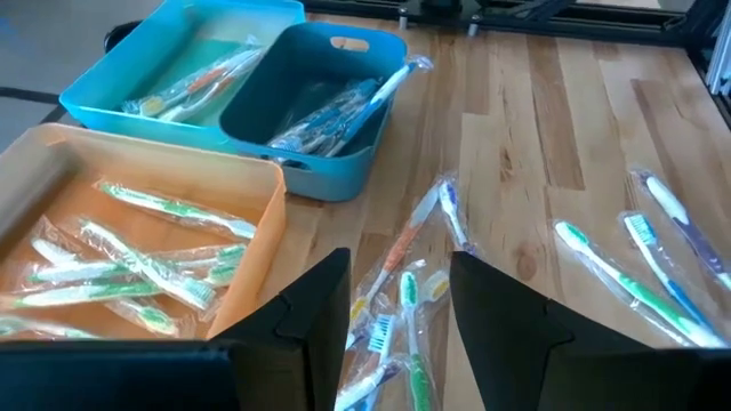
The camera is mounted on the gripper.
Pushing it toward the image centre, which direction does the blue-and-white toothbrush seen at column 637, row 226 go: left or right?
left

If the gripper moves left in the camera's view, relative to the blue-and-white toothbrush seen at column 637, row 226 is it heading away from it or toward it?
away from it

From the camera's view, if a tape measure were pulled out from the gripper to reach the purple-and-white toothbrush seen at column 664, row 195, which way would it extend, right or left?
right

